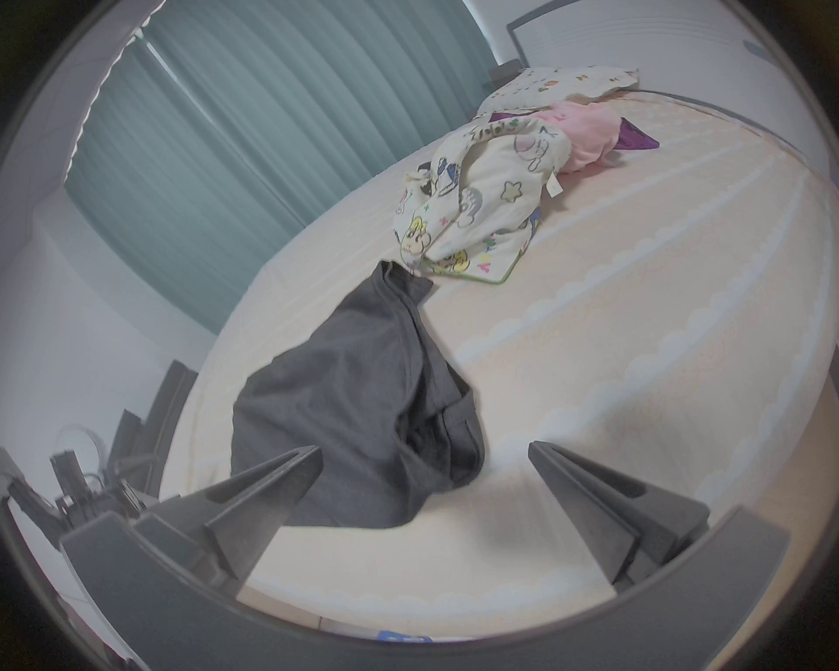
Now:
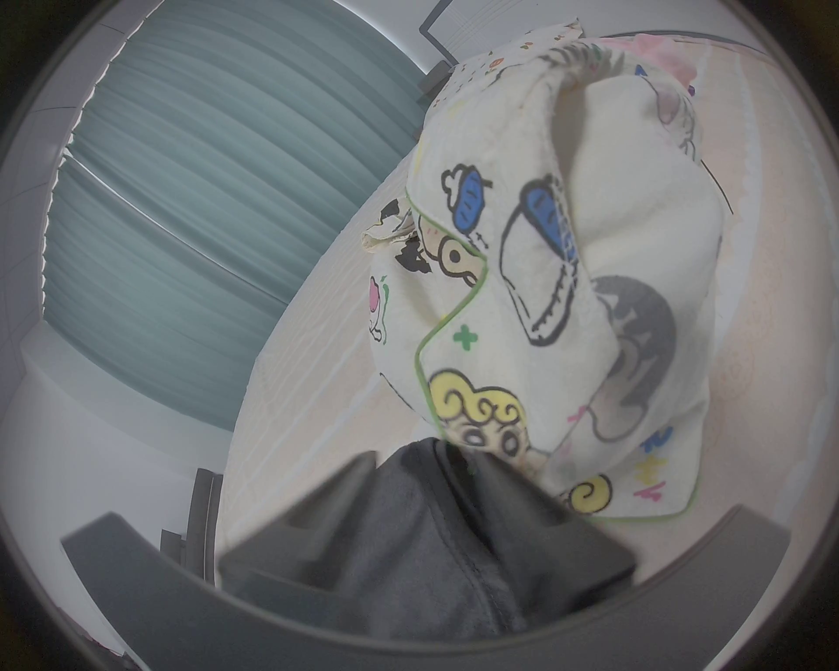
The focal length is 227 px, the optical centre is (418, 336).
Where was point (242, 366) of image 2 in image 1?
[245, 273]
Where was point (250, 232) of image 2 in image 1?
[292, 152]
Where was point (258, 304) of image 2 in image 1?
[278, 219]
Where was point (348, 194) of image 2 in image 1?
[391, 145]
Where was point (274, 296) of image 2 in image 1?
[295, 216]
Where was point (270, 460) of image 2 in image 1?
[279, 315]
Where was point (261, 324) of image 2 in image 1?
[275, 238]
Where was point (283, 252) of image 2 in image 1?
[317, 178]
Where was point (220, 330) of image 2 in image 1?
[235, 234]
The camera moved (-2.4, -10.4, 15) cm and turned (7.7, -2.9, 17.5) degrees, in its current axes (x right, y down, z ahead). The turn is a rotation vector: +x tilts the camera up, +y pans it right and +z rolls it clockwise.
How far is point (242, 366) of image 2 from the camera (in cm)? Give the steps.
Match in image 1: (245, 273)
Lens distortion: too large to triangulate
Estimated depth: about 150.6 cm
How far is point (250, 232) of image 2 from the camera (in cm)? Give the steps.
Match in image 1: (292, 152)
Lens distortion: too large to triangulate
Estimated depth: about 107.8 cm
